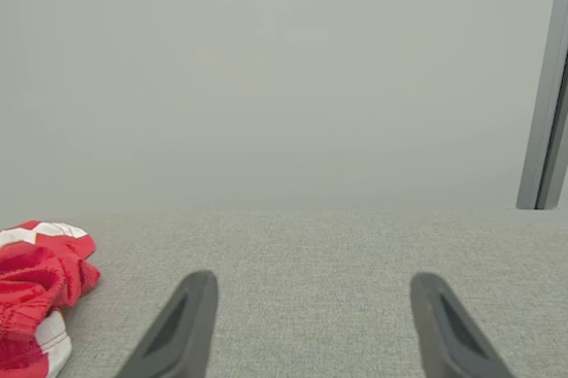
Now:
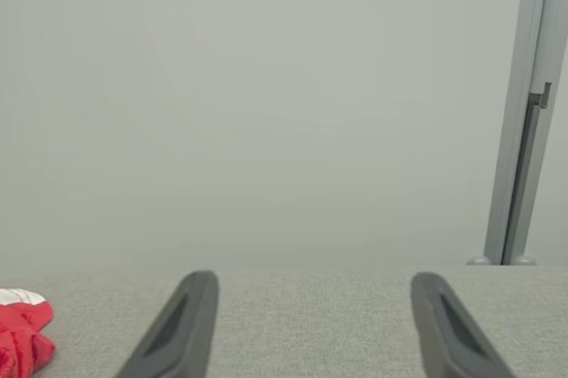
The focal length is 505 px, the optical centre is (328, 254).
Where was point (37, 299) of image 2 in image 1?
[79, 233]
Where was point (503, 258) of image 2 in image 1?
[538, 200]
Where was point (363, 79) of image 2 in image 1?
[397, 21]
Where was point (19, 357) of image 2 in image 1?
[67, 280]
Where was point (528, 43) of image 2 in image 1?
out of view
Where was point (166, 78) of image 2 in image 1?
[197, 21]
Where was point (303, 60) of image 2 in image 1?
[336, 1]
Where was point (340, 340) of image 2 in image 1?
[377, 271]
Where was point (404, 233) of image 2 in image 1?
[435, 182]
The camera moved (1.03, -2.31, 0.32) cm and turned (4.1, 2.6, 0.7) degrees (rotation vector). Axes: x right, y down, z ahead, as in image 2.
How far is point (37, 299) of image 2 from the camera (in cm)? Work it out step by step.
Same point in image 1: (79, 233)
Lens distortion: small
Corrected for the turn = (79, 233) rotated by (-4.1, -2.6, -0.7) degrees = (50, 272)
Shift in y = 272 - 299 = -27 px
Pixels from centre = 272 - 254 = 18 px
Depth = (focal length × move down - pixels from centre × move ahead) / shift = (505 × (-2.31) - 18 × 0.32) / (-27) = (-1166.55 - 5.76) / (-27) = -1172.31 / (-27) = 43.4 cm
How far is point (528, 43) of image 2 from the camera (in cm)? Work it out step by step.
Same point in image 1: out of view, so can't triangulate
Depth by eye ≈ 66.6 cm
